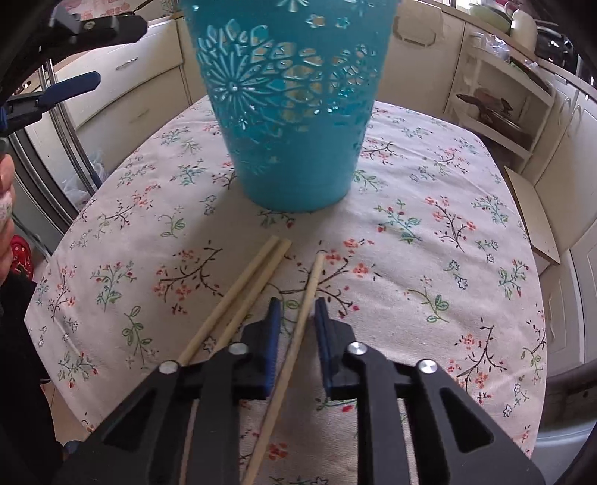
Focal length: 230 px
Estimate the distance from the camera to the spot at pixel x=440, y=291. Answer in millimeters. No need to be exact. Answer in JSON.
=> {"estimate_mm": 130}
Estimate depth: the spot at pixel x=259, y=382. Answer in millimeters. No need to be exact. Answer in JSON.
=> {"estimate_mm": 65}
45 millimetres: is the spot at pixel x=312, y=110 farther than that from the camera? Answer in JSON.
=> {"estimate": true}
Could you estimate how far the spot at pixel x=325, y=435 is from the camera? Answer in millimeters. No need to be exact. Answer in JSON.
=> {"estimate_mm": 86}
